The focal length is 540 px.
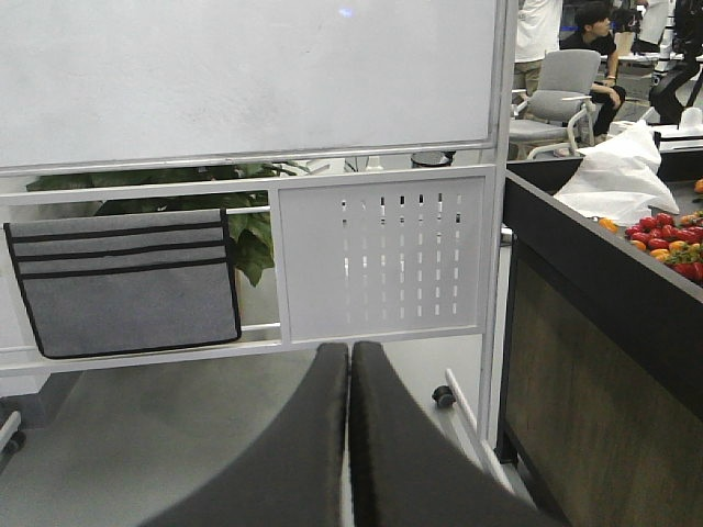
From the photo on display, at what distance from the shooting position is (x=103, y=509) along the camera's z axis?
130.5cm

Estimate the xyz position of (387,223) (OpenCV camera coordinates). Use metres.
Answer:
(0.069, -0.055, 1.103)

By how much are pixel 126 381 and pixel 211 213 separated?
1068 mm

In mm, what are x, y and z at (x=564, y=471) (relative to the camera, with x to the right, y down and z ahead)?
(406, 427, 1054)

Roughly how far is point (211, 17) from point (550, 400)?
949 millimetres

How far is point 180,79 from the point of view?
3.112 feet

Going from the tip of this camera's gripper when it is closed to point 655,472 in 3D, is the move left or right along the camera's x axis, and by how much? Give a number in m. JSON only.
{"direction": "right", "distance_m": 0.428}

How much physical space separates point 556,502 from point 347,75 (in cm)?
94.1

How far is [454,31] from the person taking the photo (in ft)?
3.18

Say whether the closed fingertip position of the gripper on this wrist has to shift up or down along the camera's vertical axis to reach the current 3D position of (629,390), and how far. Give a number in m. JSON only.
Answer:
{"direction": "down", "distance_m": 0.178}

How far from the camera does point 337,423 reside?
84 mm

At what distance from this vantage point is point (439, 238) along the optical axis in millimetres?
1128

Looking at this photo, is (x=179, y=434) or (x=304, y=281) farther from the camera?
(x=179, y=434)

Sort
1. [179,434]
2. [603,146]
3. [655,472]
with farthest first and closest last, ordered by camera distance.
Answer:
[179,434]
[603,146]
[655,472]

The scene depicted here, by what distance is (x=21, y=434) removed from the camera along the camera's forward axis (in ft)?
5.14

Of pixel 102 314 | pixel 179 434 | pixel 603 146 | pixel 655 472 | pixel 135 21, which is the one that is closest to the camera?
pixel 655 472

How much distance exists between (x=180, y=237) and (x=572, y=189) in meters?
0.81

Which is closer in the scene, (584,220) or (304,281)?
(584,220)

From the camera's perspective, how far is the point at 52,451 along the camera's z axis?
59.76 inches

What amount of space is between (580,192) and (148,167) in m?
0.86

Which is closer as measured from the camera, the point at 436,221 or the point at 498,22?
the point at 498,22

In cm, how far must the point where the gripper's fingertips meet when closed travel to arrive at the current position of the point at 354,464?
2.0

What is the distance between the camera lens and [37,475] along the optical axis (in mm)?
1426

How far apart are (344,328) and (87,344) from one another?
0.52 meters

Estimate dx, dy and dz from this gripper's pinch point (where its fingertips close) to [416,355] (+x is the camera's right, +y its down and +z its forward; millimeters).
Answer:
(221, 336, 1765)

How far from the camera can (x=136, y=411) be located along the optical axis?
1.67 meters

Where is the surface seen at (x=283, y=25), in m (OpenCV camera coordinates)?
(-0.120, -0.389, 0.934)
